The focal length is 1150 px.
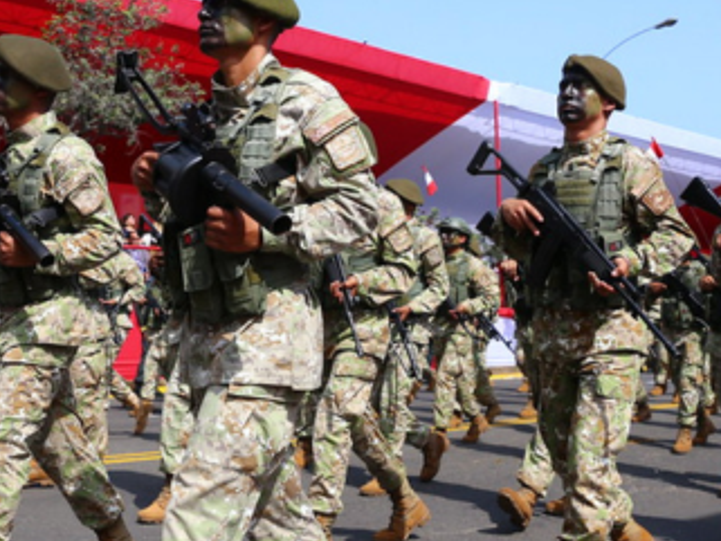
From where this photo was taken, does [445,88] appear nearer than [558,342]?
No

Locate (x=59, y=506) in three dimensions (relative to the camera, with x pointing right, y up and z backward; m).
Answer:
(-1.86, -1.46, -7.05)

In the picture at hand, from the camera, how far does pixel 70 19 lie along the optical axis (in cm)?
1835

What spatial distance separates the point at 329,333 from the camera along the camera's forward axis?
6.17m

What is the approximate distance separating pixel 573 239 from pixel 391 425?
2.55 metres

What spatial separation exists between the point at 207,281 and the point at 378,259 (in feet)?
10.2

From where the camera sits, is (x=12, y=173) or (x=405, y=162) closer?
(x=12, y=173)

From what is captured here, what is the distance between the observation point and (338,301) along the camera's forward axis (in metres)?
6.08

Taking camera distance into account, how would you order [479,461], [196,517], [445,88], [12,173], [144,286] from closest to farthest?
[196,517], [12,173], [479,461], [144,286], [445,88]

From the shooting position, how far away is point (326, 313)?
20.3ft

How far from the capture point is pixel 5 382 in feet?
14.9

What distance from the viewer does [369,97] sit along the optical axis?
23612 mm

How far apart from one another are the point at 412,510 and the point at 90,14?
14126 millimetres

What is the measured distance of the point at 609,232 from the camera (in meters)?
4.94

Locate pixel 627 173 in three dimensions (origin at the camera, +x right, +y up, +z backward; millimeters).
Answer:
(1156, 418, -5057)

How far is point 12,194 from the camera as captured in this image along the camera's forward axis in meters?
4.67

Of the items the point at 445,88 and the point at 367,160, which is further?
the point at 445,88

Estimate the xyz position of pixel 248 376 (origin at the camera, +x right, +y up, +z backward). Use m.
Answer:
(-0.34, -0.32, -3.44)

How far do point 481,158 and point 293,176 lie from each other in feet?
6.55

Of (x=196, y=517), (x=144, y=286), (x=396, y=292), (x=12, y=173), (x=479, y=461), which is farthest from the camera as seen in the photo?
(x=144, y=286)

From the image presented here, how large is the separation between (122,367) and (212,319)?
1294cm

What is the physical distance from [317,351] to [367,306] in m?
2.87

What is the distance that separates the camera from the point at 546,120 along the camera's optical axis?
26.8 m
